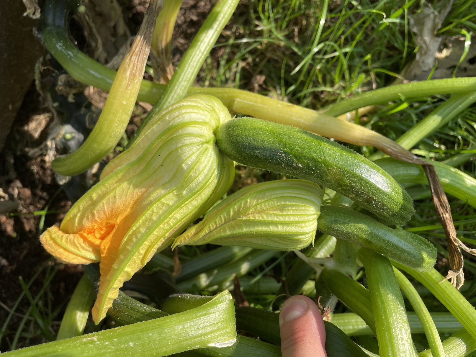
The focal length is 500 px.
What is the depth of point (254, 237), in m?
0.252
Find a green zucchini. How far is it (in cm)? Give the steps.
Pixel: (315, 165)
Endpoints: (221, 126), (412, 204)
Span in pixels = sqrt((412 - 221)**2 + (204 - 126)**2) = 206 px
True span ~ 10.0 cm
Distance = focal length * true span / span in pixels = 500 * 10.0 / 206 = 24.3 cm
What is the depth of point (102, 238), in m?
0.253
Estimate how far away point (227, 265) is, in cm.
33.5
